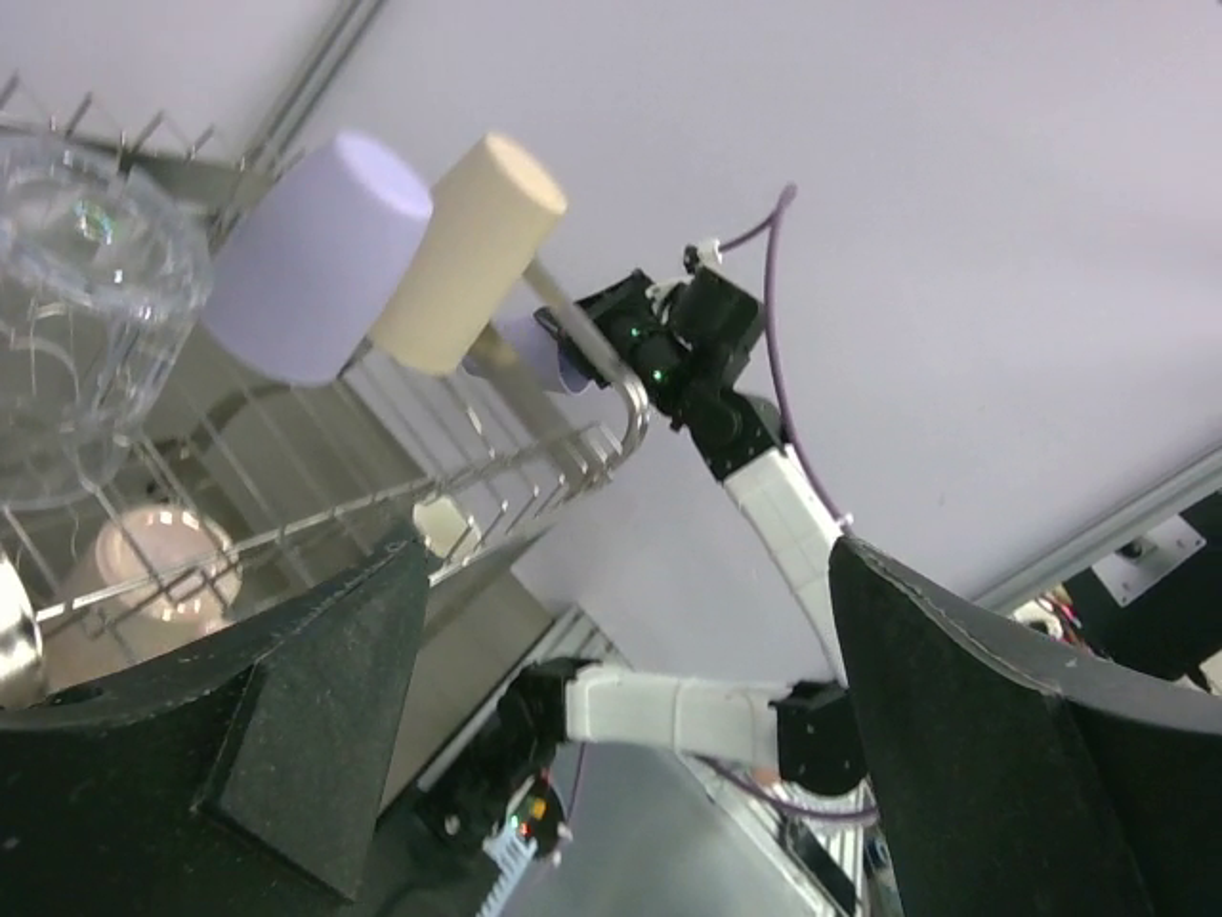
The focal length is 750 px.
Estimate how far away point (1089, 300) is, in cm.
74.9
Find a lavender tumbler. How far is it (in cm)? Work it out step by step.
Position in the image: (312, 266)
Endpoints: (245, 364), (388, 149)
Span in the image = sqrt((388 - 245)^2 + (364 - 149)^2) = 258 px
Actual span: about 12.1 cm
Distance from the camera = focal length * actual span / span in the image = 750 * 12.1 / 258 = 35.2 cm
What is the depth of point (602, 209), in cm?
88.4
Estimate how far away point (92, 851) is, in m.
0.060
